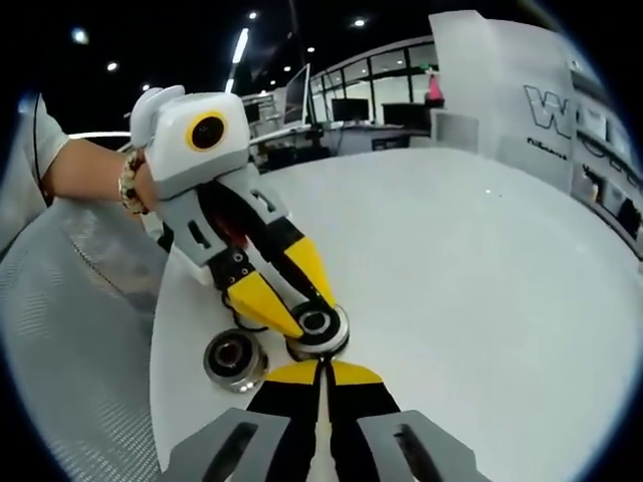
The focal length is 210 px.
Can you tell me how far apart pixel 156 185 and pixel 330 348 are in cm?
14.2

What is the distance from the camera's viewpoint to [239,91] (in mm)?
3666

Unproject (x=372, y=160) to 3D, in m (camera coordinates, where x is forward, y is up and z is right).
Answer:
(0.566, 0.281, 0.141)

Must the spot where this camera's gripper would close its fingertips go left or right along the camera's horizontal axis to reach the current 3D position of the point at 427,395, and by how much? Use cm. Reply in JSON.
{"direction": "right", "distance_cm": 5.6}

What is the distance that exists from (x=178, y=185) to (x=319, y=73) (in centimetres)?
568.9

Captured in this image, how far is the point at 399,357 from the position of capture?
0.388 ft

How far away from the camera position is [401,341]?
0.128m

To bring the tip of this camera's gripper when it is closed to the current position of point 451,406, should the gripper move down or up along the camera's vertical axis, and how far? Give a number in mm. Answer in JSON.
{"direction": "down", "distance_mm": 25}

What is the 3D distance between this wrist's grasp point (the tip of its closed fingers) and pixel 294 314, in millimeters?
34

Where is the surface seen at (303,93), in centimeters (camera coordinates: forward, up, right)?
(56.8, 55.4, -6.9)

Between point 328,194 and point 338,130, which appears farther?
point 338,130

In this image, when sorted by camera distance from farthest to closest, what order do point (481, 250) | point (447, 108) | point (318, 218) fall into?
point (447, 108) → point (318, 218) → point (481, 250)

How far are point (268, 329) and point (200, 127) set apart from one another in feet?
0.467

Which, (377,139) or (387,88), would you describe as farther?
(387,88)

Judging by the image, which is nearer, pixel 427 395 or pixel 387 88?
pixel 427 395

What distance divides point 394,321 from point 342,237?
121 mm

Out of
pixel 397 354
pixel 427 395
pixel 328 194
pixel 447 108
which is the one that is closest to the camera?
pixel 427 395

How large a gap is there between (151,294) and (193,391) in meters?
0.171

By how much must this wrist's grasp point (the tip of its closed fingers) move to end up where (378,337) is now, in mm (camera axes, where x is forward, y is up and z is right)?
(8, 7, 33)

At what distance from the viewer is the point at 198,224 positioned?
0.111 meters

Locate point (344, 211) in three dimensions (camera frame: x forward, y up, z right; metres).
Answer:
(0.293, 0.063, 0.028)

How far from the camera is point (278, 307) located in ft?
0.367

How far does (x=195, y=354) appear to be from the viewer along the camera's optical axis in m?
0.130

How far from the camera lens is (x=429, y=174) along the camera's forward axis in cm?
42.9

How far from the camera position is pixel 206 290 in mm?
189

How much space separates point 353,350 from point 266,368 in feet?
0.187

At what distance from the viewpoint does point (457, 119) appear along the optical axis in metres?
1.140
